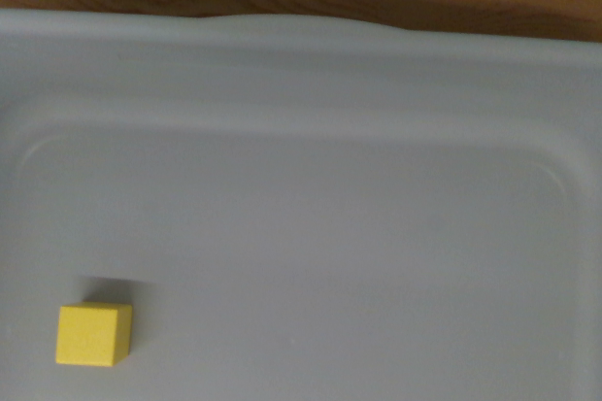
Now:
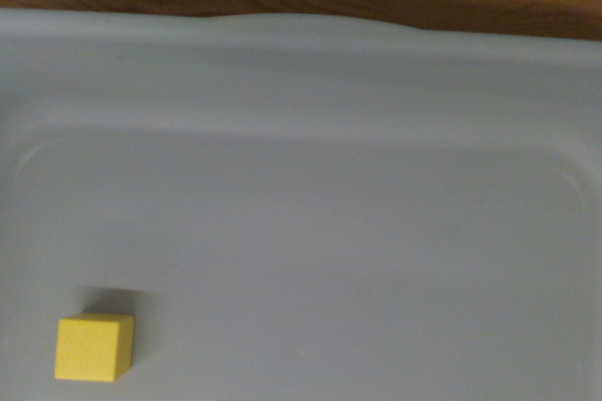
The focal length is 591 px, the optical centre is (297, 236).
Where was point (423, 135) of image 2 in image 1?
[411, 132]
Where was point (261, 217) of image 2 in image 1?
[255, 211]
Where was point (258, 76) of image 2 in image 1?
[252, 74]
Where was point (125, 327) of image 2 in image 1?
[123, 315]
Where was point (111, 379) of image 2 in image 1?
[109, 364]
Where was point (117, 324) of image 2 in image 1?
[115, 312]
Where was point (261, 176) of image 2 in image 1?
[255, 171]
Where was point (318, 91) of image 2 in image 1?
[310, 89]
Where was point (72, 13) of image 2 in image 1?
[73, 13]
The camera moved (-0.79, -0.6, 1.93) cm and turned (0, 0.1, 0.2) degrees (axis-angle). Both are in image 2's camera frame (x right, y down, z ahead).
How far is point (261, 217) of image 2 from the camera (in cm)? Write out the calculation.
In image 1: (255, 211)
Lens distortion: small
Corrected for the turn = (255, 211) rotated by (0, -0.1, -0.2) degrees = (254, 211)
Disparity in x = 254 − 261 = -7 px, too small to triangulate
Estimated depth ≈ 48.6 cm
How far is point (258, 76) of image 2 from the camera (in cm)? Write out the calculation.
In image 1: (252, 74)
Lens distortion: small
Corrected for the turn = (252, 74) rotated by (0, -0.1, -0.2) degrees = (250, 74)
Disparity in x = 250 − 258 = -8 px, too small to triangulate
Estimated depth ≈ 48.2 cm
